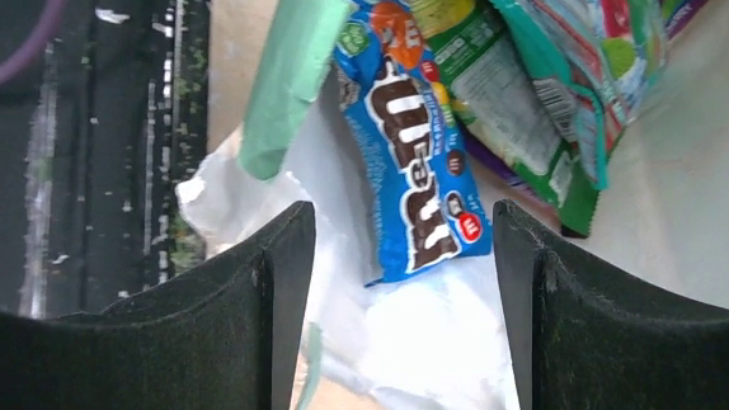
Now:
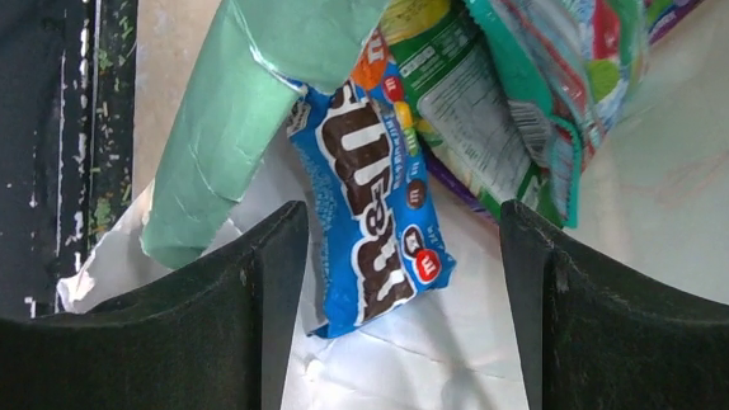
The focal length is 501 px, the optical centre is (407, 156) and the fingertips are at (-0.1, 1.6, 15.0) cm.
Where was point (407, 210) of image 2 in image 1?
[448, 176]
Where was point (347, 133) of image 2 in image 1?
[391, 100]
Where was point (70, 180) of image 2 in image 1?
[156, 188]
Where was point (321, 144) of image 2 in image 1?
[370, 109]
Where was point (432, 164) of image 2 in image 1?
[469, 142]
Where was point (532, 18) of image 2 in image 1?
out of view
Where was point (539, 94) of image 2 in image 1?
[558, 67]
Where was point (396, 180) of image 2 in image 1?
[437, 147]
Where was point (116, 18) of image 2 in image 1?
[191, 51]
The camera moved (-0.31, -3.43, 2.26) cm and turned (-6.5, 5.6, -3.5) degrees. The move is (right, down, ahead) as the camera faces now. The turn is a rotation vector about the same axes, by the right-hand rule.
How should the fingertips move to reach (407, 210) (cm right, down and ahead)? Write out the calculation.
Match in image 1: (448, 176)
Lens distortion: small
With the camera's turn undone = (448, 176) rotated by (6.5, -5.6, 3.5) degrees = (399, 120)
Shift in y = 120 - 210 = -90 px
Pixels from centre = 120 - 156 = -36 px
Depth = (focal length * move down - pixels from centre * move ahead) / shift = (501 * (-3.43) - (-36) * 2.26) / (-90) = (-1718.43 - (-81.36)) / (-90) = -1637.07 / (-90) = 18.2 cm
Right of the camera = (x - centre x) * depth / focal length = (407 - 407) * 18.2 / 501 = 0.0 cm
Down from the camera = (y - centre y) * depth / focal length = (210 - 156) * 18.2 / 501 = 2.0 cm
From the fingertips = (right, down, depth) - fingertips = (0.0, 2.0, 18.2) - (-0.1, 1.6, 15.0) = (0.1, 0.4, 3.2) cm
Is that point where the fingertips would close? no
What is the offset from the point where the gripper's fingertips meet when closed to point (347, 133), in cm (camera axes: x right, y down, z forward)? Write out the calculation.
Match in image 1: (391, 100)
Lens distortion: small
With the camera's turn undone = (391, 100) rotated by (6.5, -5.6, 3.5) degrees = (346, 38)
Shift in y = 38 - 133 = -95 px
Pixels from centre = 38 - 156 = -118 px
Depth = (focal length * move down - pixels from centre * move ahead) / shift = (501 * (-3.43) - (-118) * 2.26) / (-95) = (-1718.43 - (-266.68)) / (-95) = -1451.75 / (-95) = 15.3 cm
Right of the camera = (x - centre x) * depth / focal length = (347 - 407) * 15.3 / 501 = -1.8 cm
Down from the camera = (y - centre y) * depth / focal length = (133 - 156) * 15.3 / 501 = -0.7 cm
From the fingertips = (right, down, depth) - fingertips = (-1.8, -0.7, 15.3) - (-0.1, 1.6, 15.0) = (-1.7, -2.3, 0.3) cm
Is that point where the fingertips would close? no
